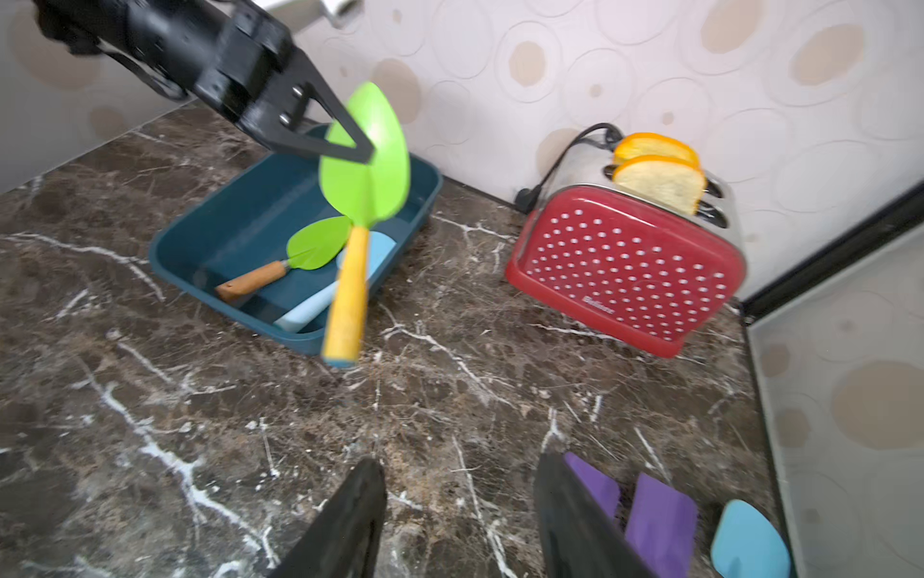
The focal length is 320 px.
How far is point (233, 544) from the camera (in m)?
0.297
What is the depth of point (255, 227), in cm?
49.2
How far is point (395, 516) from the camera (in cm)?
32.9
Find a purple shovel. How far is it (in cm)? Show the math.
Location: (662, 518)
Endpoints: (629, 520), (694, 536)
Size in the image = sqrt((694 - 629)^2 + (536 - 520)^2) = 67 px
Real size: about 7.1 cm
Depth = focal length * real size / size in the image = 320 * 7.1 / 67 = 33.9 cm
